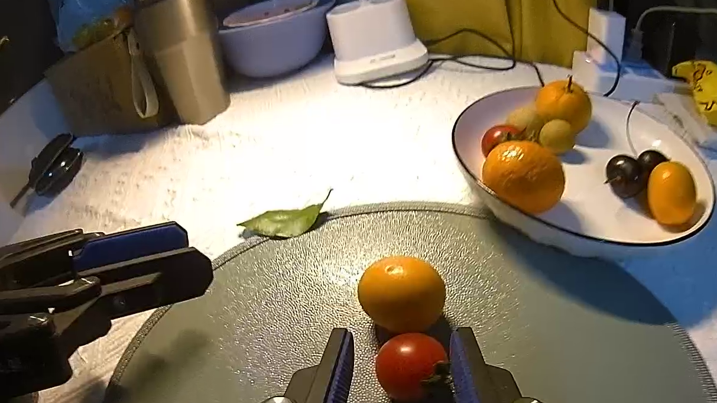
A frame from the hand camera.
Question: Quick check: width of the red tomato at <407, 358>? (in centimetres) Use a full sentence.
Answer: The physical width of the red tomato at <407, 358> comes out to 2.1 cm.

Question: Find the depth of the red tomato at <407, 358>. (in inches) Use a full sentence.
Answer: From the lens, the red tomato at <407, 358> is about 4.8 in away.

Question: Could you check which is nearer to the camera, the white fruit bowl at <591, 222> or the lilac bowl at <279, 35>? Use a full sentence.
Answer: Comparing how far the white fruit bowl at <591, 222> and the lilac bowl at <279, 35> are from the camera, the nearer is the white fruit bowl.

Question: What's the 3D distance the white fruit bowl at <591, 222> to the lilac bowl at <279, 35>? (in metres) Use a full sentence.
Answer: The direct distance between the white fruit bowl at <591, 222> and the lilac bowl at <279, 35> works out to 0.346 m.

